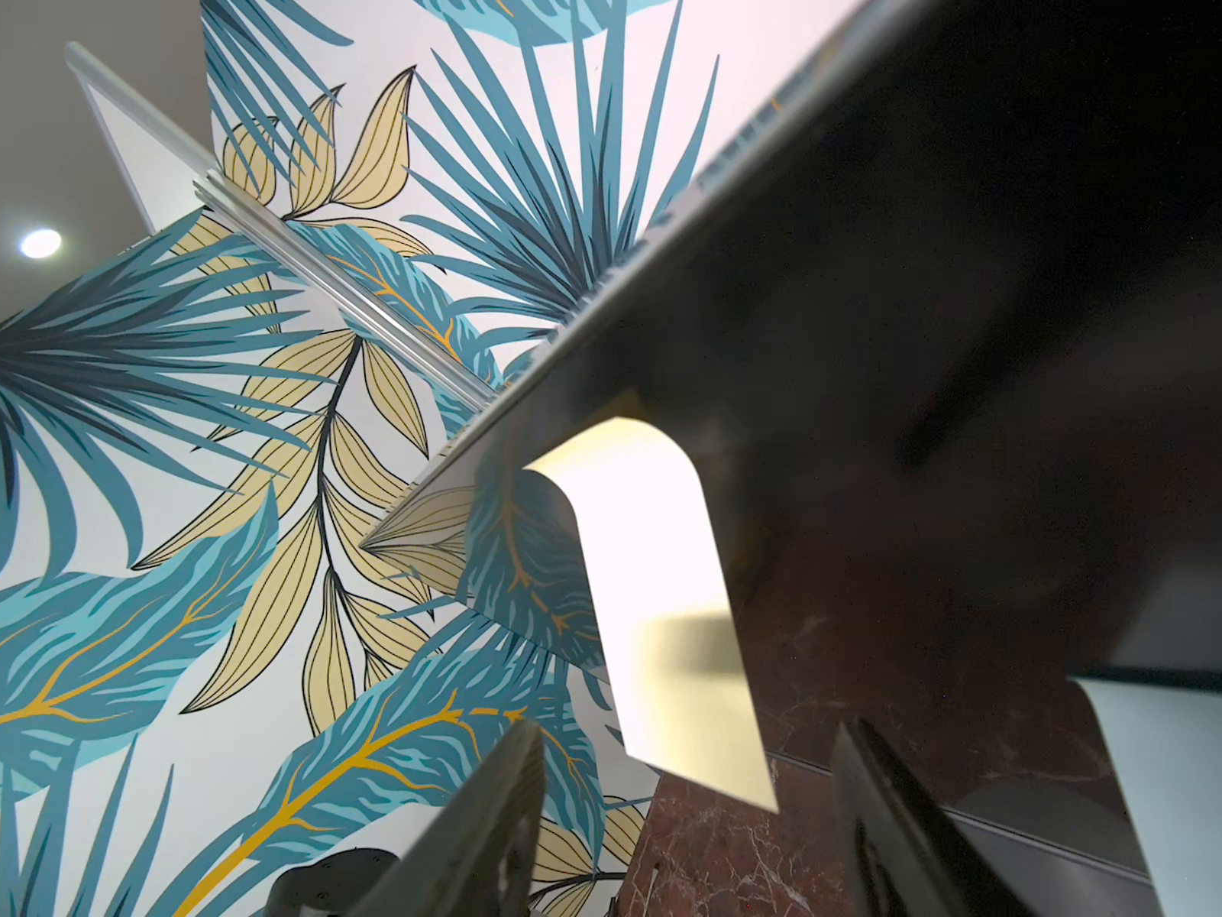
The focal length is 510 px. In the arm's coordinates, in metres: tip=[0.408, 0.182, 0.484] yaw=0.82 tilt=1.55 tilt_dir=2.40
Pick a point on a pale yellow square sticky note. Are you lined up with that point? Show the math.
Pale yellow square sticky note: at (655, 555)
Going straight down, the gripper lands at: (720, 765)
Error right in the image ≈ 0.010 m, ignoring height (the point only appears left of the landing spot because of the viewpoint)
Error up in the image ≈ 0.026 m
Image right, in the arm's axes = (cos(yaw), sin(yaw)) = (cos(0.82), sin(0.82)) = (0.682, 0.731)
Image up, in the arm's axes = (-sin(yaw), cos(yaw)) = (-0.731, 0.682)
Move = error right × image right + error up × image up = 0.010 × (0.682, 0.731) + 0.026 × (-0.731, 0.682) = (-0.012, 0.025) m
New position = tip + move = (0.408, 0.182) + (-0.012, 0.025) = (0.396, 0.207) m
Distance to move = √((-0.012)² + 0.025²) = 0.028 m
Lined up (within 0.02 m)? 0.028 ≥ 0.02, so no
